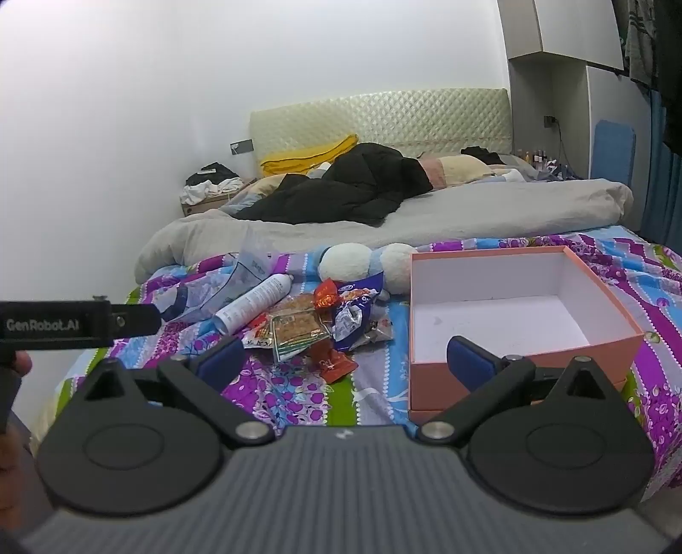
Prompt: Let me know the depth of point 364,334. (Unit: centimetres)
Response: Approximately 55.0 centimetres.

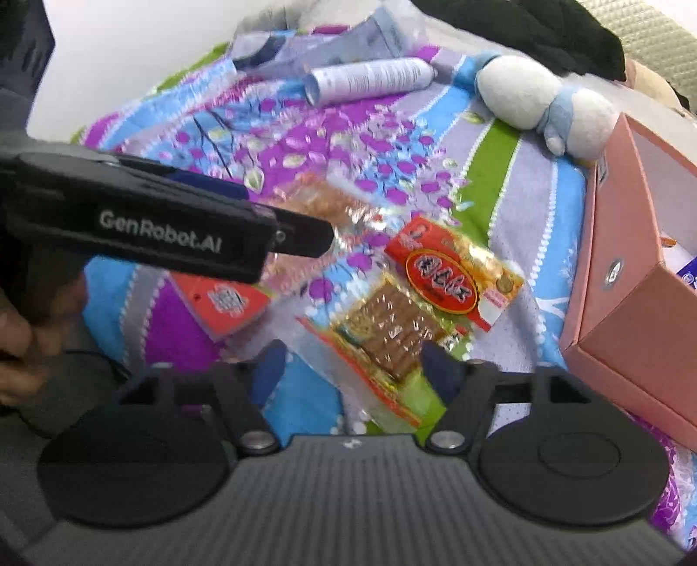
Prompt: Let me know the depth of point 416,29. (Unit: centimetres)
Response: Approximately 42.9 centimetres.

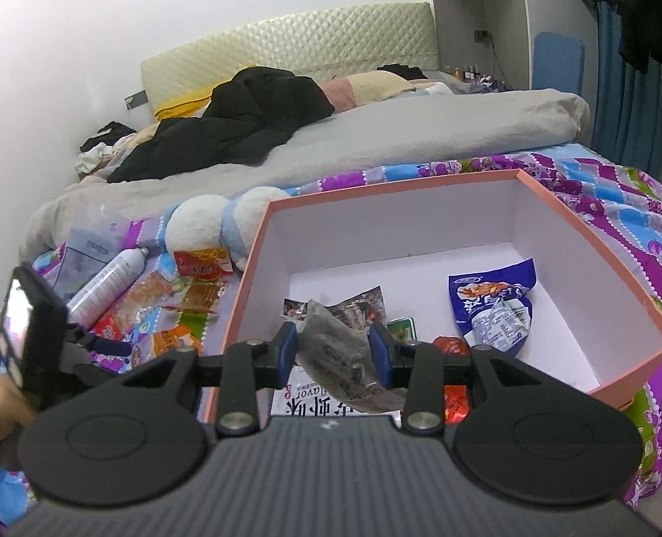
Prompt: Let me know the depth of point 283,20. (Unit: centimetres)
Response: Approximately 140.6 centimetres.

